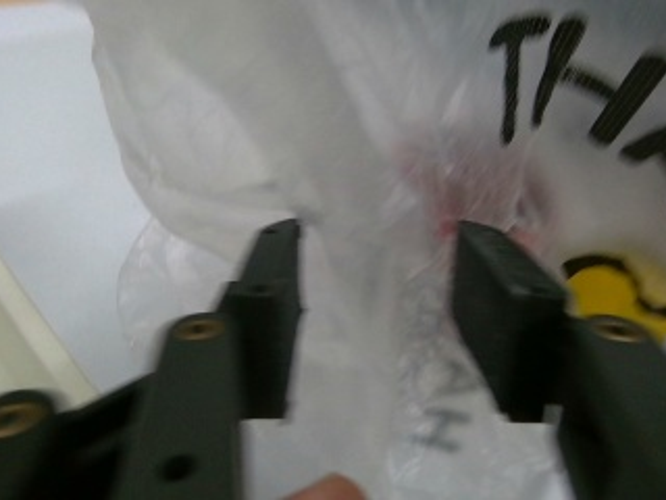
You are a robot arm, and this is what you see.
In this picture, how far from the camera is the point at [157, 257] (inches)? ~7.7 in.
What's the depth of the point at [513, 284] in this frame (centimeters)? ~7.8 cm.
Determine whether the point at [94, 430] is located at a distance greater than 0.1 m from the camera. No.
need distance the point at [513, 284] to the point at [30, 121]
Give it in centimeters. ~25.2 cm.
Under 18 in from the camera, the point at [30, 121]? Yes.
